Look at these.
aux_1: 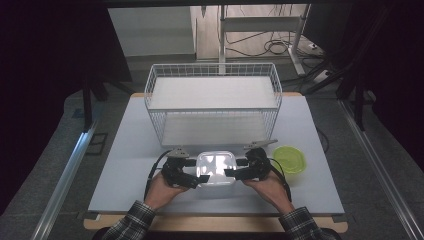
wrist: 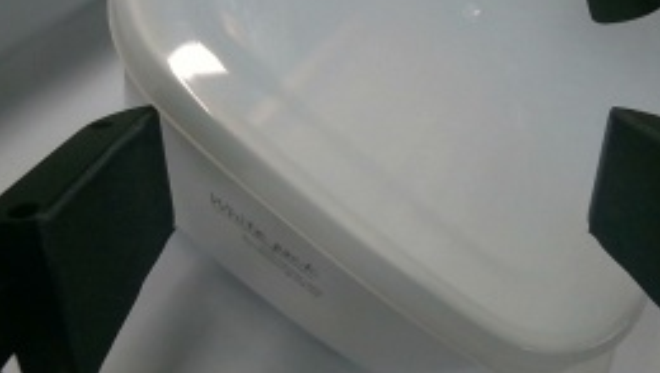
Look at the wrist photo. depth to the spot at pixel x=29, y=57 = 15.8 cm.
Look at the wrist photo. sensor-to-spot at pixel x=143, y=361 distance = 13.2 cm.
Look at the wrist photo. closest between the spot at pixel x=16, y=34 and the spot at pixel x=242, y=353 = The spot at pixel x=242, y=353.
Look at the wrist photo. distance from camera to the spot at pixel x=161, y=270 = 14.2 cm.
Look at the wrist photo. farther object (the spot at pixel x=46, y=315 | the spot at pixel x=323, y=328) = The spot at pixel x=323, y=328.
